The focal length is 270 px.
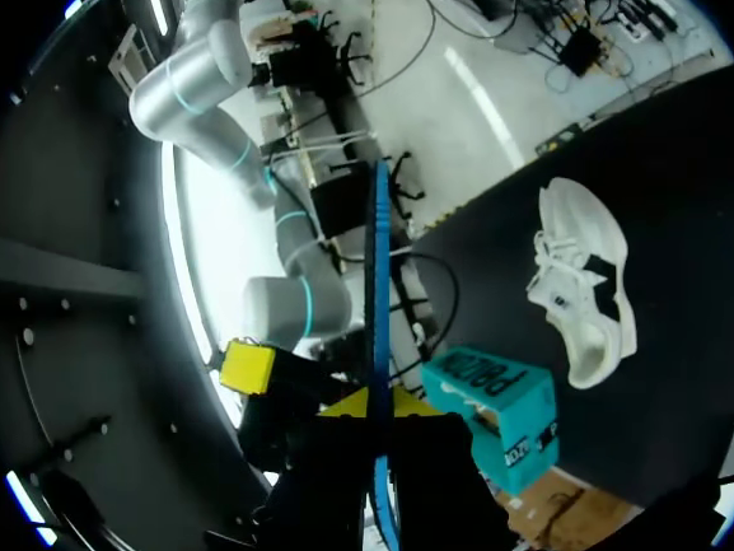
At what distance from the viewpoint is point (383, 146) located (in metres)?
2.51

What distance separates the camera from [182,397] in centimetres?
233.9

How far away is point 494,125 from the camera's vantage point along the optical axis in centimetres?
117.5

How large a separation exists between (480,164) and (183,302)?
9.727 ft

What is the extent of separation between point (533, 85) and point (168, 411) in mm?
4072

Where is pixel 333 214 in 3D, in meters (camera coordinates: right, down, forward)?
(-0.259, -0.475, 2.050)

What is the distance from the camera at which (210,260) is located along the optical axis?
2.90 m

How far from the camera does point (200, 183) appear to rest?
9.618 feet

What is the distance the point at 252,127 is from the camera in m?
3.13

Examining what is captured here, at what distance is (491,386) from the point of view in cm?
49.8

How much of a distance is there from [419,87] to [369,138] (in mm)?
1194

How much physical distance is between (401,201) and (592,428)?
8.153 ft

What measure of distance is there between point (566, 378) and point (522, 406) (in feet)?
0.36

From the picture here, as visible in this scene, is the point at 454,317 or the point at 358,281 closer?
the point at 454,317

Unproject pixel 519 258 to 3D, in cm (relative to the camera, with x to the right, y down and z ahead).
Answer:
(29.0, -3.4, 45.4)

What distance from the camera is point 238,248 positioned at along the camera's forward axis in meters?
2.98

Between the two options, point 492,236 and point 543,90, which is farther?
point 543,90

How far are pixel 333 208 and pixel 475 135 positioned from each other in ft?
3.81

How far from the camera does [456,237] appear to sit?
648 millimetres

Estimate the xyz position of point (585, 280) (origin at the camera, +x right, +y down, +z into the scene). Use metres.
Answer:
(0.263, 0.003, 0.246)

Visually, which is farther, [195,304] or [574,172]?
[195,304]

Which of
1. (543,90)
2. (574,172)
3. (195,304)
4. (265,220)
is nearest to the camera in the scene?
(574,172)

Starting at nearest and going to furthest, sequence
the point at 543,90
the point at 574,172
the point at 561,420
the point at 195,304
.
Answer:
the point at 574,172 → the point at 561,420 → the point at 543,90 → the point at 195,304
